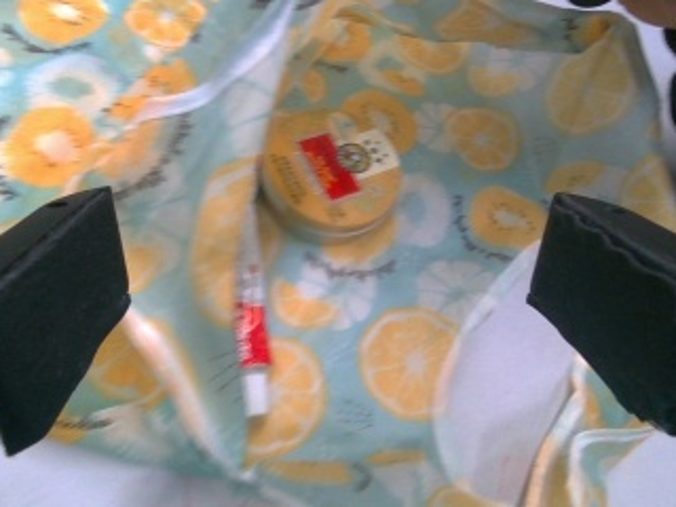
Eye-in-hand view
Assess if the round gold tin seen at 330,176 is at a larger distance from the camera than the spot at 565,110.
no

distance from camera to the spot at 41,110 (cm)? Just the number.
21.9

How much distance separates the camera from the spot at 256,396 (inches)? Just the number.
7.2

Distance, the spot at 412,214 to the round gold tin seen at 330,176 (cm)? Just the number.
5.4

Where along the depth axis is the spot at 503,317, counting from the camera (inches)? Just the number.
9.6

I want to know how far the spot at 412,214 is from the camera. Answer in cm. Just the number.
25.3

